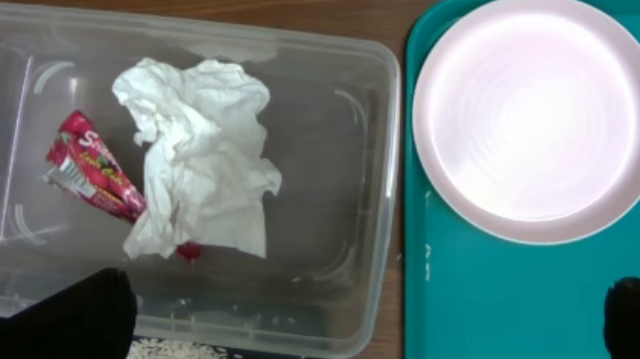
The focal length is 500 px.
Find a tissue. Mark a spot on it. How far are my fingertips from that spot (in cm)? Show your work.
Where the fingertips would meet: at (367, 296), depth ≈ 9.5 cm
Tissue: at (193, 105), depth ≈ 34.8 cm
Ahead = object depth - fingertip depth = 34.8 - 9.5 = 25.3 cm
Right of the fingertips ≈ -12.5 cm
Down from the fingertips ≈ -4.5 cm
Total distance = √(ahead² + right² + down²) = √(25.3² + (-12.5)² + (-4.5)²) = 28.6 cm
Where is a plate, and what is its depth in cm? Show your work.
Position in the image: (541, 117)
Edge pixels: (449, 29), (629, 208)
Span in the image = √((629 - 449)² + (208 - 29)²) = 254 px
Physical span ≈ 18.8 cm
Distance = focal length × physical span / span in the image = 500 × 18.8 / 254 = 37.0 cm
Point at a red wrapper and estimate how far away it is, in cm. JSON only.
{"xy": [85, 174], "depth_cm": 35.2}
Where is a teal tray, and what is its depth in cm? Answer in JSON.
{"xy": [503, 309], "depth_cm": 37.2}
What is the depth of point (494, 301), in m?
0.373
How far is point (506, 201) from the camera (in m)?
0.378
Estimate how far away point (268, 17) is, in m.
0.405
